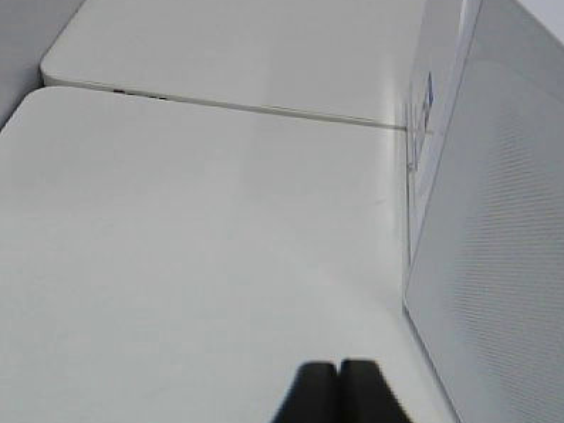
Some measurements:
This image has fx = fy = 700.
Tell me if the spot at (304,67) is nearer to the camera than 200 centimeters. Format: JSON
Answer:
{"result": true}
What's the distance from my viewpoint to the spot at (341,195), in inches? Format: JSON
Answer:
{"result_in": 22.7}
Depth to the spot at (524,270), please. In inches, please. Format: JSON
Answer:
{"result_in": 12.7}
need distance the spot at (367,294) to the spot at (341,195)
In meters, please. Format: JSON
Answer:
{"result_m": 0.106}
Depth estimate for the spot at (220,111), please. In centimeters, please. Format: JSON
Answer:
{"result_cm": 65.1}
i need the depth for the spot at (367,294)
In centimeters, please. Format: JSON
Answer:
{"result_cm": 50.2}
